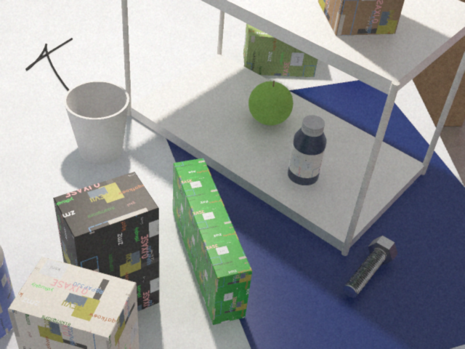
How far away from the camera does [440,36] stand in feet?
2.441

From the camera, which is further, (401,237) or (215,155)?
(215,155)

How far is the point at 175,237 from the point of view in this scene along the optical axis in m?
0.858

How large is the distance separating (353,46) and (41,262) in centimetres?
39.7

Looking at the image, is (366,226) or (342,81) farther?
(342,81)

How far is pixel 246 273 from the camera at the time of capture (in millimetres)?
712

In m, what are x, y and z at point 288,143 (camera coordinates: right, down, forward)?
(0.085, -0.047, 0.985)

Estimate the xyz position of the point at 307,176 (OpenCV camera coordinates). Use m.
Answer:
(0.105, 0.003, 0.908)

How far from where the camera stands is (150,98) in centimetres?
104.0

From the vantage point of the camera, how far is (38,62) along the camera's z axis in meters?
1.122

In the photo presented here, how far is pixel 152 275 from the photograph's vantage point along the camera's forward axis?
0.738m

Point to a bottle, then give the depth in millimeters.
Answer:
[307, 151], 877 millimeters

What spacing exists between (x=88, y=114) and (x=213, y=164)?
199 millimetres

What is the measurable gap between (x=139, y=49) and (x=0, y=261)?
1.955 feet

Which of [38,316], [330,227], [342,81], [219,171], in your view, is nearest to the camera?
[38,316]

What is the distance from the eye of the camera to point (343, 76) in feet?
3.804

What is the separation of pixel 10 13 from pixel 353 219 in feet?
2.613

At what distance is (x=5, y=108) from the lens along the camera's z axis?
102.5 centimetres
